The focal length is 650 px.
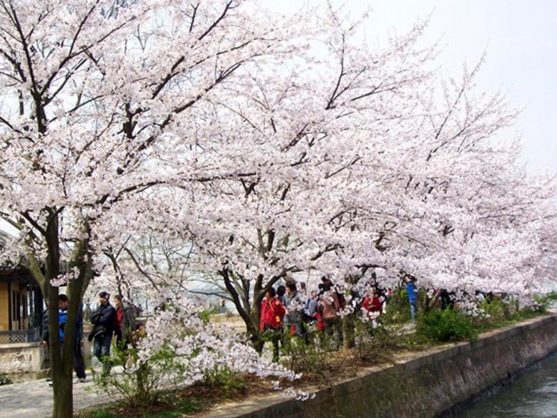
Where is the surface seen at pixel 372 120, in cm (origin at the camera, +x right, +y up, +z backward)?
(168, 157, -1168)

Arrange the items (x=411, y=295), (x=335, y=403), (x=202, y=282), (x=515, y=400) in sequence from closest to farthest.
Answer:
(x=335, y=403), (x=202, y=282), (x=515, y=400), (x=411, y=295)

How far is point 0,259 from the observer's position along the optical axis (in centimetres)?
929

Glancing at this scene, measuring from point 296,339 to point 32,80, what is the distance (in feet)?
18.3

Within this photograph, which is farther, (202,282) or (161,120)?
(202,282)

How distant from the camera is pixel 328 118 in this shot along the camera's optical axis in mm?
9656

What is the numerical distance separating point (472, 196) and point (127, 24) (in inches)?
442

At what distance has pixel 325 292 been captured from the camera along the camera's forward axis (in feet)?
38.2

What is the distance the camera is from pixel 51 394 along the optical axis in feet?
36.6

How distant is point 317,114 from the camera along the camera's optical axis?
9465 millimetres

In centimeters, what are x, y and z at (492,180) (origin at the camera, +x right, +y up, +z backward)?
(541, 71, -1666)

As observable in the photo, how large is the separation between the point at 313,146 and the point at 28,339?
597 inches

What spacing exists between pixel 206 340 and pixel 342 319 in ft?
18.7

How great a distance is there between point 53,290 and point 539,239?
19.8 m

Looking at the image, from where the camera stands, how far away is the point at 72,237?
862 cm

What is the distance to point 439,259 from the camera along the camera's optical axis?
12.4 meters

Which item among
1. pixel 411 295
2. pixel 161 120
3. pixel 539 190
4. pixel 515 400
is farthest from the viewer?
pixel 539 190

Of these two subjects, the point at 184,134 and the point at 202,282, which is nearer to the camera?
the point at 184,134

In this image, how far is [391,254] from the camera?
451 inches

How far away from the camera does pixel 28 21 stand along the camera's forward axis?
714 centimetres

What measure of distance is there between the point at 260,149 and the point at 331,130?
2.16m

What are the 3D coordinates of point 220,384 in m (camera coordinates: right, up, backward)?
(-0.83, -2.51, -9.34)
